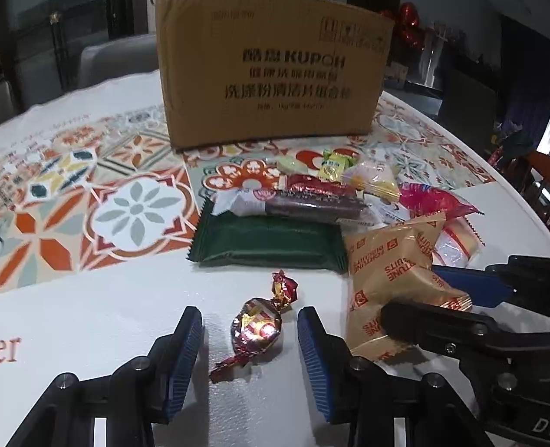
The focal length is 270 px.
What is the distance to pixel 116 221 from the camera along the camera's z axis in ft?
0.550

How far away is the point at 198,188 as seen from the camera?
200 mm

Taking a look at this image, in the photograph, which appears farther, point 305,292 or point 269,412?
point 305,292

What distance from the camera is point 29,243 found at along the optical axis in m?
0.142

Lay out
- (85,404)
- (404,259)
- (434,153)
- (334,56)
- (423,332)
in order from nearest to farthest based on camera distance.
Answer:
(85,404)
(423,332)
(404,259)
(334,56)
(434,153)

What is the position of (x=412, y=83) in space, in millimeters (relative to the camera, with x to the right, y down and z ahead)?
(1605, -1634, 2481)

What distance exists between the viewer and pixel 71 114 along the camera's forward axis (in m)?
0.340

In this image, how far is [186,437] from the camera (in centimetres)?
8.3

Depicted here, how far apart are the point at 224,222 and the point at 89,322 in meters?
0.099

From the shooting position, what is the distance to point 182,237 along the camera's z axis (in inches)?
6.43

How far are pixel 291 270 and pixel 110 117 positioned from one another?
345 millimetres

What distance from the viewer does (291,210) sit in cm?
15.8

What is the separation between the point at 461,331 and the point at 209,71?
234mm

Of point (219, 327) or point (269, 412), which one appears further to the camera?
point (219, 327)

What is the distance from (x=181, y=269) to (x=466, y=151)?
0.465 metres

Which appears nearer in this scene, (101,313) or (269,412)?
(269,412)

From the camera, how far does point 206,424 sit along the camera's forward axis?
8.9cm

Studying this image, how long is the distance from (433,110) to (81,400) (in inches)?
135.31

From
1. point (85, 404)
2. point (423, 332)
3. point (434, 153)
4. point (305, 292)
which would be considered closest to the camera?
point (85, 404)

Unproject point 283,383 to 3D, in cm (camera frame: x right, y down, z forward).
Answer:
(0.5, 7.3, 10.7)

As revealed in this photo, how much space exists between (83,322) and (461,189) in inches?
14.69

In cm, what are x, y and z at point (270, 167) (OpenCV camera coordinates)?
(-0.3, -4.9, 22.9)

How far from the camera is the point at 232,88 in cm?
21.0
